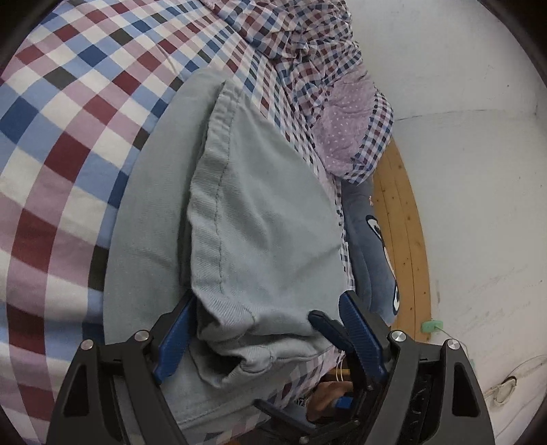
Is the spot at pixel column 400, row 210 set back farther from the camera than the spot at pixel column 370, row 303?
yes
Is the spot at pixel column 253, row 287 set back farther from the camera than the spot at pixel column 411, row 327?
no
How far does the camera sit from the spot at pixel column 138, row 244 (mm)? Reply in plain English.
103 millimeters from the camera.
Compute the norm of the vector from the spot at pixel column 400, row 210 to the spot at pixel column 122, row 290. Give it in mm. Reply in plain English.
About 1263 millimeters apart.
For this image, determine the depth of the spot at pixel column 122, row 290. Give it in mm. Reply in plain English.
91 millimeters.
What distance is there between the spot at pixel column 411, row 327 and the spot at pixel column 273, row 413 (mm)? Reply in plain English.
roughly 1089 millimeters
Next, the distance between the spot at pixel column 253, row 287 and the spot at pixel column 370, row 303. Give it in mm. Reply in plain English.
Estimated: 675 millimeters.
Check whether the distance from the camera to the spot at pixel column 273, row 413 exceeds 200 millimeters.
no
